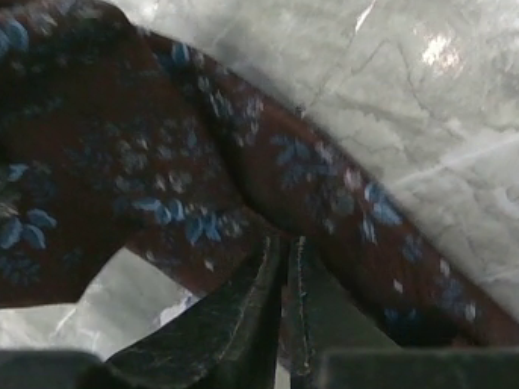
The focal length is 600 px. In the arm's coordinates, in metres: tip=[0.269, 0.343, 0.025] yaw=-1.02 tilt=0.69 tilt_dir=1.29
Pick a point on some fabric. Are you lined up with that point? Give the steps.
Fabric: at (136, 144)
Where the gripper would land if it went straight down: (283, 252)
Error right in the picture ≈ -0.029 m
Error up in the picture ≈ 0.028 m
Picture right, in the arm's axes = (cos(yaw), sin(yaw)) = (cos(-1.02), sin(-1.02)) = (0.523, -0.852)
Picture up, in the arm's axes = (-sin(yaw), cos(yaw)) = (0.852, 0.523)
Move = error right × picture right + error up × picture up = -0.029 × (0.523, -0.852) + 0.028 × (0.852, 0.523) = (0.009, 0.039) m
New position = tip + move = (0.269, 0.343) + (0.009, 0.039) = (0.278, 0.382) m
Length of the move = √(0.009² + 0.039²) = 0.040 m
Lined up (within 0.02 m)? 0.040 ≥ 0.02, so no
